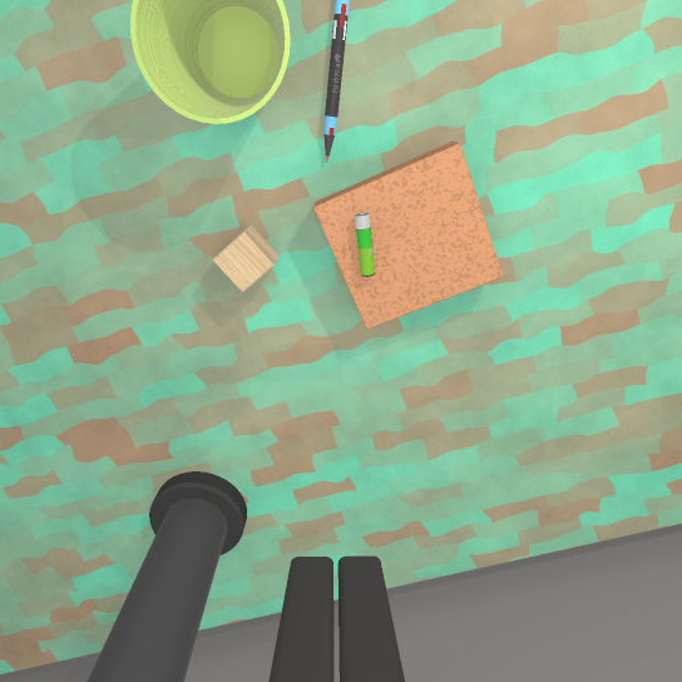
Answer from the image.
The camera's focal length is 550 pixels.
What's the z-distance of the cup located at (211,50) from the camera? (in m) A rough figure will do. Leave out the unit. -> 0.38
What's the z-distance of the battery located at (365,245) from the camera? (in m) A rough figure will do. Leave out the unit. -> 0.39
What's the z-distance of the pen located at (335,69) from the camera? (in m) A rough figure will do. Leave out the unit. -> 0.37
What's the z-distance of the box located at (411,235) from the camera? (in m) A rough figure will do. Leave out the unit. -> 0.39
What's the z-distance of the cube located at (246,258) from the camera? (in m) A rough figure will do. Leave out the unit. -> 0.40
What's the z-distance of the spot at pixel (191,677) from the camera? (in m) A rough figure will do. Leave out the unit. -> 0.58
